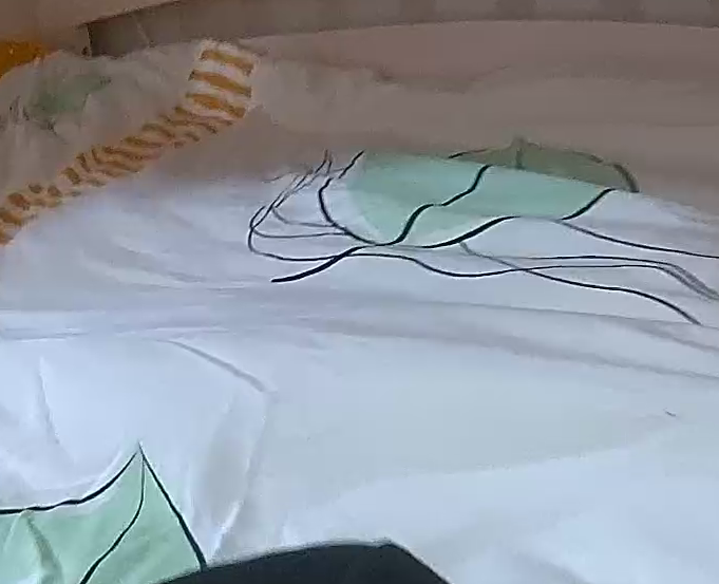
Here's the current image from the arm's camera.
Compute the norm of the vector from the point at x=22, y=60 to the point at x=479, y=429. (in m) Roughly is fine. About 1.02 metres apart.
Out of the point at x=22, y=60 and the point at x=214, y=203, which one is the farther away? Farther: the point at x=22, y=60
Estimate, in the real 3D scene, the distance from the point at x=479, y=390 to the point at x=265, y=265. (in m) Roughly is fine. roughly 0.23 metres
Estimate depth: the point at x=265, y=265. (in m) Roughly is fine. About 0.50 metres from the camera.
please estimate depth for the point at x=163, y=446
(in m) Roughly is fine. 0.33 metres.
Depth of the point at x=60, y=421 from the viewer (m)? Roughly is fine. 0.36 metres from the camera.
i need the depth for the point at x=479, y=429
(in m) Roughly is fine. It's roughly 0.29 metres from the lens.
